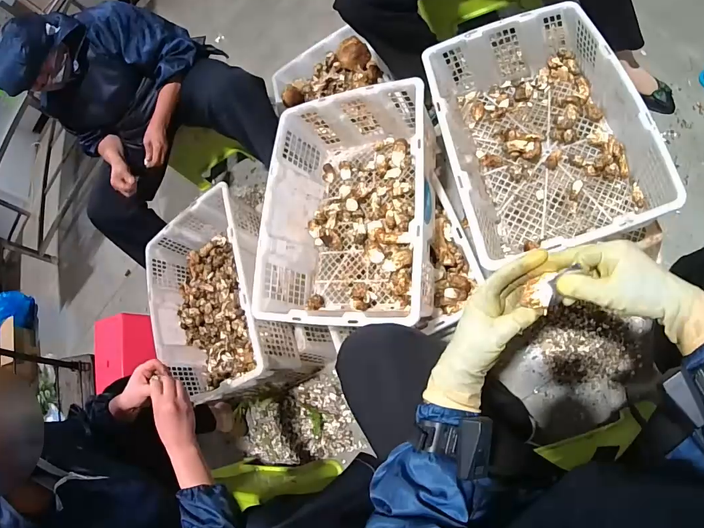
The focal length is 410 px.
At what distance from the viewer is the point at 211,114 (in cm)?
92.3

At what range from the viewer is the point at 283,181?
89.3cm

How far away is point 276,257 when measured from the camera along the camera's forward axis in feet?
2.849

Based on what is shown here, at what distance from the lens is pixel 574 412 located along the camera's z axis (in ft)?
2.479

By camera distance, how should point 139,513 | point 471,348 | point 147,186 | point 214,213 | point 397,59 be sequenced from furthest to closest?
point 147,186 > point 214,213 > point 397,59 > point 139,513 > point 471,348

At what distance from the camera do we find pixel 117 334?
122.0cm

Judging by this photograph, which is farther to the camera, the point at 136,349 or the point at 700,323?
the point at 136,349

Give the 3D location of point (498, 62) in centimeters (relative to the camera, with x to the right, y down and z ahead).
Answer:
(31.2, -43.8, 77.1)

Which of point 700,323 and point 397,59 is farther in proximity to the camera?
point 397,59

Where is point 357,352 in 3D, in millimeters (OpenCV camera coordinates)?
(6, 122, 555)

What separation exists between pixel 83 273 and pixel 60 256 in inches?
25.58

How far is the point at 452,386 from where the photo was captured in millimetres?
422

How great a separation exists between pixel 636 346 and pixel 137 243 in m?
1.420

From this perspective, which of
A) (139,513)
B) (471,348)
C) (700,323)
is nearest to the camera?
(700,323)

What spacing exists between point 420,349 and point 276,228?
1.468ft

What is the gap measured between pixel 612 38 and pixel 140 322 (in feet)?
4.856

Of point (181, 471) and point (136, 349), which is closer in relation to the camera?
point (181, 471)

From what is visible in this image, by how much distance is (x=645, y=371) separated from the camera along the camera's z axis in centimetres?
70.5

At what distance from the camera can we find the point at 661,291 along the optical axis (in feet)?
1.012

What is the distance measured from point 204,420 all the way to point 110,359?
0.446 m

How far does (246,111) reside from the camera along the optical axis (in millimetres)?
954

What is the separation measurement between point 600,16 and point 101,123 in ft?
4.459

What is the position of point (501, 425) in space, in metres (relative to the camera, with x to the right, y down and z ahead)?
(0.194, 0.225, 0.499)
